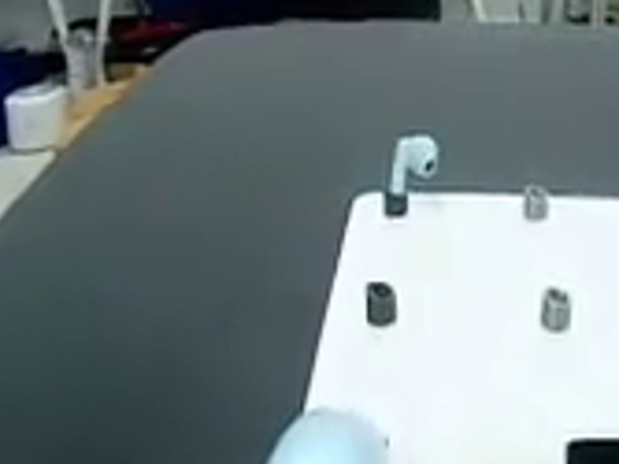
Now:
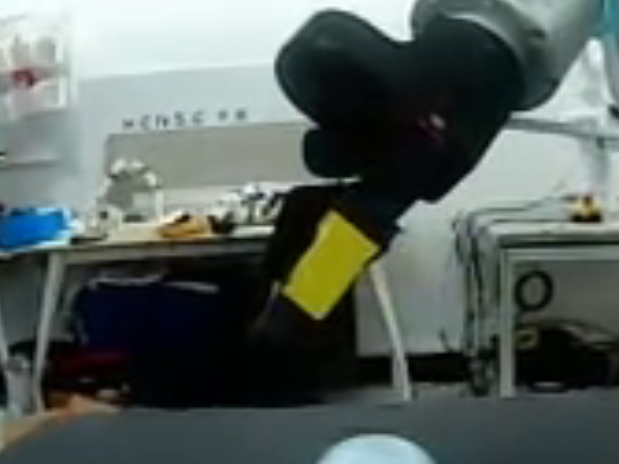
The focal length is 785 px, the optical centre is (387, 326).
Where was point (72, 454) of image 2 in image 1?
[245, 62]
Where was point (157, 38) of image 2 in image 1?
out of view
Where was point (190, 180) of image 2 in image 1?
out of view
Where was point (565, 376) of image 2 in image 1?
out of view
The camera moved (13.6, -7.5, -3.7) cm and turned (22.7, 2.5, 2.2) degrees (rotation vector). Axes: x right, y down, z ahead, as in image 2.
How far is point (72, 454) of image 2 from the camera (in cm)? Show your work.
In image 1: (245, 62)
Lens distortion: too large to triangulate
Depth ~ 63.9 cm
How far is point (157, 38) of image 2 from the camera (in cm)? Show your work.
In image 1: out of view, so can't triangulate
Depth ~ 298.7 cm
